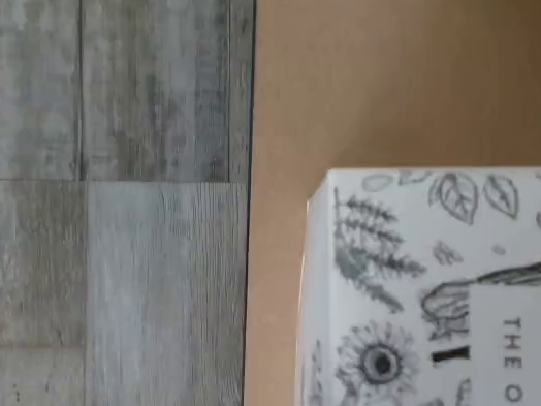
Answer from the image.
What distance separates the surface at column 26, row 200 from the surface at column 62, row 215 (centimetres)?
2.2 centimeters

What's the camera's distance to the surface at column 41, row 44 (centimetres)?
37.2 centimeters

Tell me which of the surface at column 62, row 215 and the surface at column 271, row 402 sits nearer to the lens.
the surface at column 271, row 402

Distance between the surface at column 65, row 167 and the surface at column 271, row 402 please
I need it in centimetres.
18.2 centimeters

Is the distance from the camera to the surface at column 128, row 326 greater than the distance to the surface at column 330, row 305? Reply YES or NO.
YES

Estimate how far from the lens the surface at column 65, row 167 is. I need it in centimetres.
36.9 centimeters

